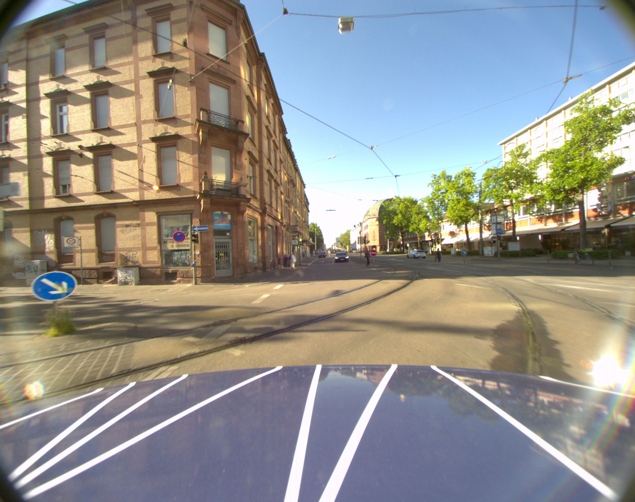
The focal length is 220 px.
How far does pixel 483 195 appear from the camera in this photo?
3058cm

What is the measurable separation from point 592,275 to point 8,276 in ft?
134

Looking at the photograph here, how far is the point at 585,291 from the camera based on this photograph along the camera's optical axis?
36.9ft

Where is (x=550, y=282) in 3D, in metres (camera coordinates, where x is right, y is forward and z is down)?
(15.01, 14.44, 1.89)

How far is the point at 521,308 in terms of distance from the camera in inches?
328

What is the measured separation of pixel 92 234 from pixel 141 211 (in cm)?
391

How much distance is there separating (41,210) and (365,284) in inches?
877

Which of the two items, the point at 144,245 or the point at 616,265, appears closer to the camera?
the point at 144,245

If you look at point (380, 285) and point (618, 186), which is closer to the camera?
point (380, 285)

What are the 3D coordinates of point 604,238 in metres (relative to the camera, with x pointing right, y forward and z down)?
(31.39, 24.53, -1.67)

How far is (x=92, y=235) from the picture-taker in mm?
13858

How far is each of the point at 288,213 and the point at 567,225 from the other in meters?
33.6

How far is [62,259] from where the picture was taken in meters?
14.4

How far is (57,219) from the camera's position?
1430cm

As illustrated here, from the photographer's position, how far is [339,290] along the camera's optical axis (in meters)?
14.5

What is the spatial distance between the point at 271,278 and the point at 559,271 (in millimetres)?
26312

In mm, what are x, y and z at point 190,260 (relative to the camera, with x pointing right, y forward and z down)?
(-7233, 12599, 406)

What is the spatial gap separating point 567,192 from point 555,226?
913cm

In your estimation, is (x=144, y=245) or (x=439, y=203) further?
(x=439, y=203)

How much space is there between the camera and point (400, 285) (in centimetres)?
1515

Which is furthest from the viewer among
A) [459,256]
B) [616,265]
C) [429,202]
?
[429,202]

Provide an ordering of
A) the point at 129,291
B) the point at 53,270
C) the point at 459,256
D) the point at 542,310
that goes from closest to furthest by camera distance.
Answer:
the point at 542,310 → the point at 129,291 → the point at 53,270 → the point at 459,256

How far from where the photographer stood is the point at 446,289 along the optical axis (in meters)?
13.3
